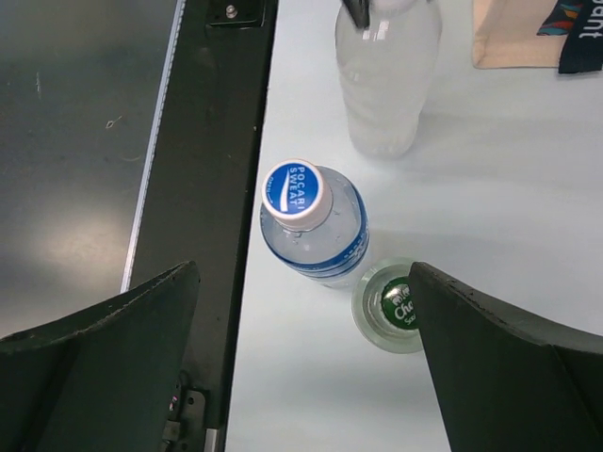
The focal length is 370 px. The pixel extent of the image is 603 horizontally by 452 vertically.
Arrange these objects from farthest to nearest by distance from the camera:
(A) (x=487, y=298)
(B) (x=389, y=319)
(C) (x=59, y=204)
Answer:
(C) (x=59, y=204) > (B) (x=389, y=319) > (A) (x=487, y=298)

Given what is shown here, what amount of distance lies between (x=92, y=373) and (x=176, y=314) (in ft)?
0.16

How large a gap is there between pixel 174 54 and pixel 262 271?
0.29 m

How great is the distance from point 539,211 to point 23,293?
1.819ft

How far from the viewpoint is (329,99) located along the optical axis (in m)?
0.40

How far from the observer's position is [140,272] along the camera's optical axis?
0.40 m

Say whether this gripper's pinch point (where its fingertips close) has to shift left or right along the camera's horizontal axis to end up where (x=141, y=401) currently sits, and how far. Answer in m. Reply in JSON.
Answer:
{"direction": "left", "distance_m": 0.044}

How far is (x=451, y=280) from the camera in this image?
12.0 cm

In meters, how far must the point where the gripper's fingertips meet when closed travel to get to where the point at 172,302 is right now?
0.05

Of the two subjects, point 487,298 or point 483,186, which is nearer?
point 487,298

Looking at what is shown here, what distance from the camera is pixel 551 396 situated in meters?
0.06

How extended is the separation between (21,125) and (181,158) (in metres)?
0.24

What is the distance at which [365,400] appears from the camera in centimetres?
33.1

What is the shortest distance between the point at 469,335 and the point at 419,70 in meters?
0.18

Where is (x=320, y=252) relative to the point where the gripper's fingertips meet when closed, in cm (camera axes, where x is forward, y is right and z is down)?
(4.9, 0.9, -0.4)

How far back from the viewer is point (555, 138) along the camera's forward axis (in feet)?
1.15

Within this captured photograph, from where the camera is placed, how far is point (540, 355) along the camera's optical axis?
0.07 m

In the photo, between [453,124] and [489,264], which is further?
[453,124]

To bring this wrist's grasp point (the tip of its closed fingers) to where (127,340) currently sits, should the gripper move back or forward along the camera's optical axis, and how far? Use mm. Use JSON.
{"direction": "back", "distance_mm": 57}

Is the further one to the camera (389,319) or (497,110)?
(497,110)

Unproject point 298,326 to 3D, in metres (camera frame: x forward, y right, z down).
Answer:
(0.357, -0.007, 0.095)

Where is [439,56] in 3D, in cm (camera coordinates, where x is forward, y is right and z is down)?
(39.0, 14.3, -18.3)

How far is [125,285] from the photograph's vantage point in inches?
15.58

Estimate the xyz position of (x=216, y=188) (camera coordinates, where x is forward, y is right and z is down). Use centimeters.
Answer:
(40.1, -9.7, -4.3)

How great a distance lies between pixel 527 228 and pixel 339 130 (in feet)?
0.68

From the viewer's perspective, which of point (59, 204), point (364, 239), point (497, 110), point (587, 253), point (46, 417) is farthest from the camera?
point (59, 204)

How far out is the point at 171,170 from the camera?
0.42m
